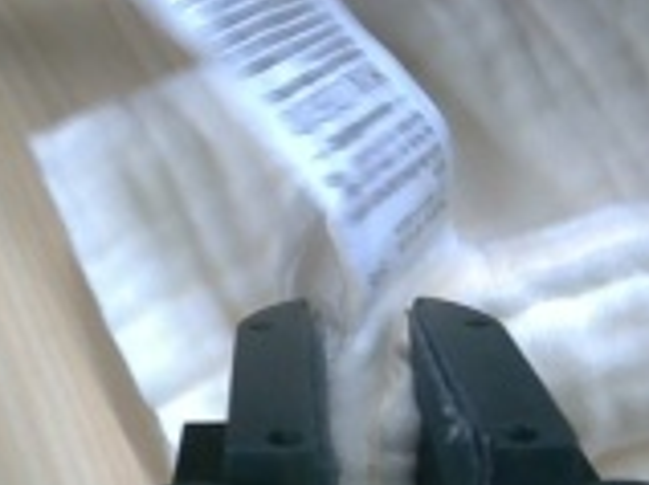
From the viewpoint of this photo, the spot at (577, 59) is 7in away.
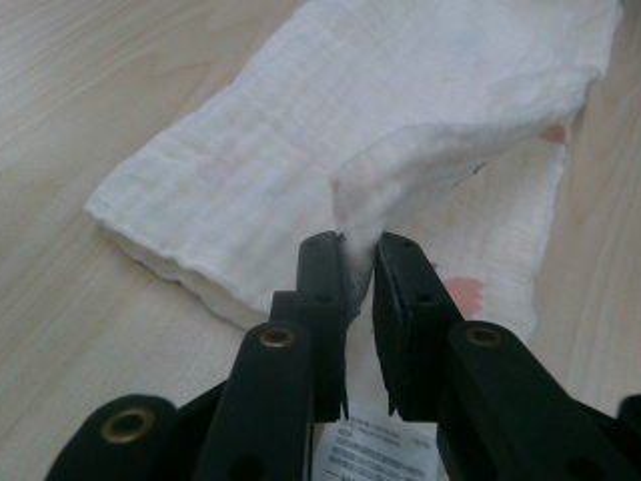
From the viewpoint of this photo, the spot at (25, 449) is 4in away.
